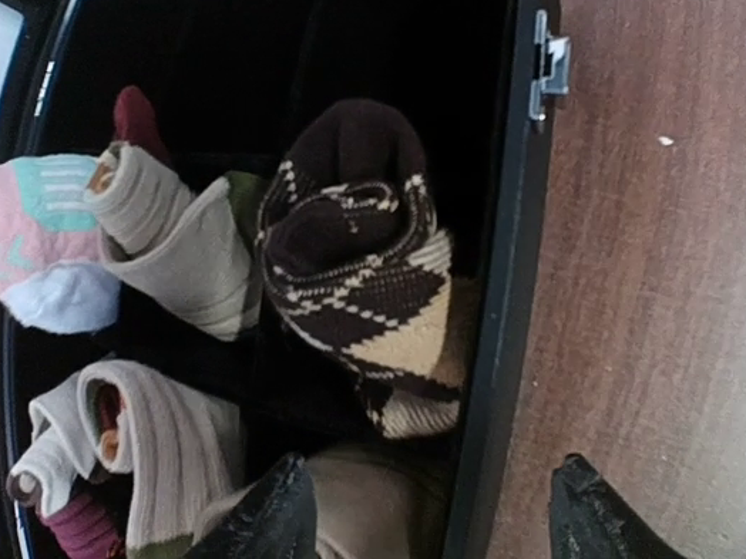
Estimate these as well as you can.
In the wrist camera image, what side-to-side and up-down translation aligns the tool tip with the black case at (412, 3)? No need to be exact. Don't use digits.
eight millimetres to the left, then ninety-six millimetres up
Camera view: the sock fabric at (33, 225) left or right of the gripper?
left
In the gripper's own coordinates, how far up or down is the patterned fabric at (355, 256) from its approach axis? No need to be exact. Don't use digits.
thirty-three millimetres up
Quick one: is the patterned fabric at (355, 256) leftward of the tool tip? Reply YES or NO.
YES
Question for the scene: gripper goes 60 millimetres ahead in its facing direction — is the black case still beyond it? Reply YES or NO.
YES
